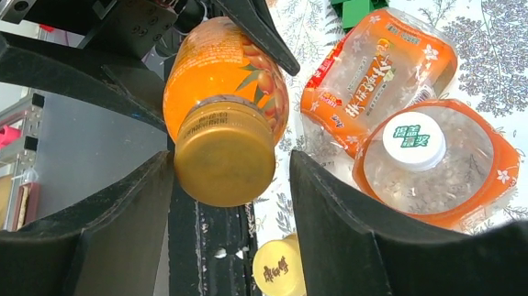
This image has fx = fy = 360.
**The yellow cap at pixel [225, 145] is the target. Which way does the white cap at pixel [414, 142] have to move in the image to reach it, right or left?
A. left B. right**
A

**Estimate from the photo: is the orange bottle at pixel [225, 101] more than 10 mm from the gripper's fingertips in a straight line?
A. Yes B. No**
A

**The yellow cap at pixel [225, 145] is staying where it is; to get the white cap at pixel [414, 142] there, must it go farther from the camera or closer to it?
A. farther B. closer**
B

